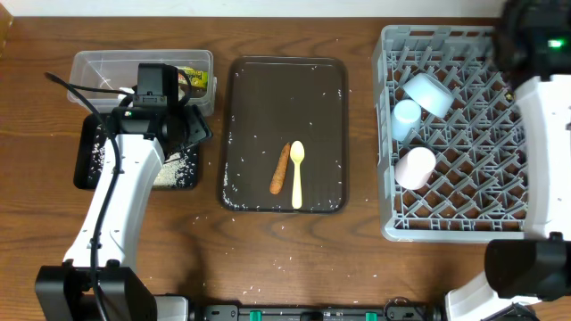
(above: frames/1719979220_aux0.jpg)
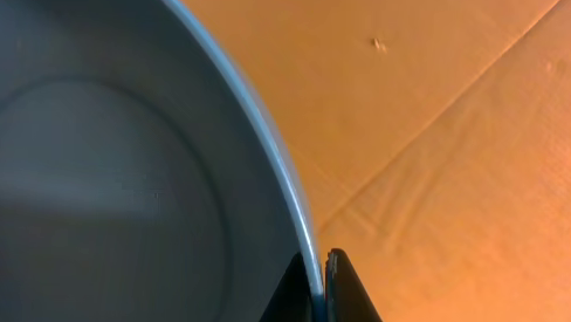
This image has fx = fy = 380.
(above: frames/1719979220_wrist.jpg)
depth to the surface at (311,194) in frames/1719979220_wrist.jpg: 23.1 inches
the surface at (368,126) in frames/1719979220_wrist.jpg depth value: 19.3 inches
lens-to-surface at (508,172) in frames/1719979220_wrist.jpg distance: 17.1 inches
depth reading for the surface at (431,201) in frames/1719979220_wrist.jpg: 19.6 inches
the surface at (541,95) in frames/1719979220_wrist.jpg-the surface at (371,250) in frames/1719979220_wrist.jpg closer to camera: The surface at (541,95) in frames/1719979220_wrist.jpg
